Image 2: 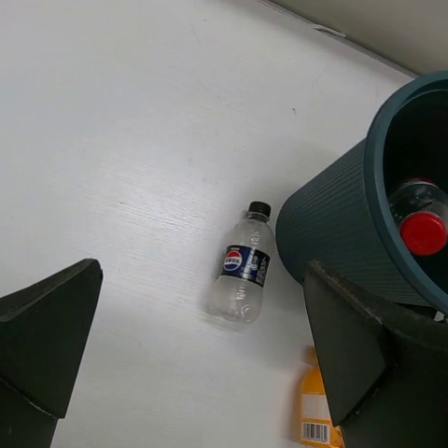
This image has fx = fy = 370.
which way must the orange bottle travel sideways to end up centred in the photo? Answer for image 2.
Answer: left
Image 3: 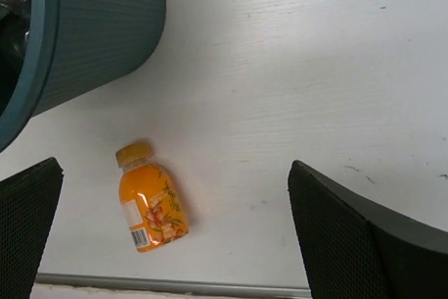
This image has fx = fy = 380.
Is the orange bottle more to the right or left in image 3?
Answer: left
